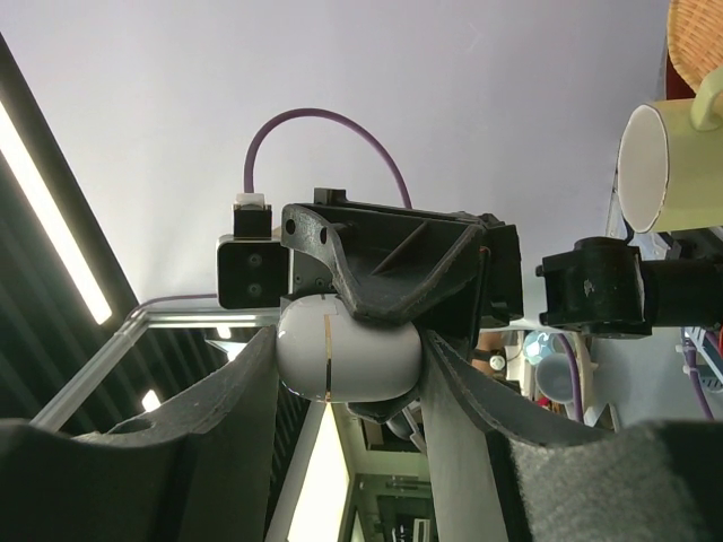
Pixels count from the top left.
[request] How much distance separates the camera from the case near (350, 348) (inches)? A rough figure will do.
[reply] 5 inches
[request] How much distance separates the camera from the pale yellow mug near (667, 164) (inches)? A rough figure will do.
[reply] 10 inches
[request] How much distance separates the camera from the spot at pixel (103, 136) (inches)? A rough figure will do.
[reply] 29 inches
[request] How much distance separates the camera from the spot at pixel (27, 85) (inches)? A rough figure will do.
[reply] 28 inches
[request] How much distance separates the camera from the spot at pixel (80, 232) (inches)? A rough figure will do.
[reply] 84 inches
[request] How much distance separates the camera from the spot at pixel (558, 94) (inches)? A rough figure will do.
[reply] 24 inches
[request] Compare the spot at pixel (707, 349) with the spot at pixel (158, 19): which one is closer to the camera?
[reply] The spot at pixel (707, 349)
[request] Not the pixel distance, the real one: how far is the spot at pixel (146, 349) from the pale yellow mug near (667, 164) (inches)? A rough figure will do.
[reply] 113 inches
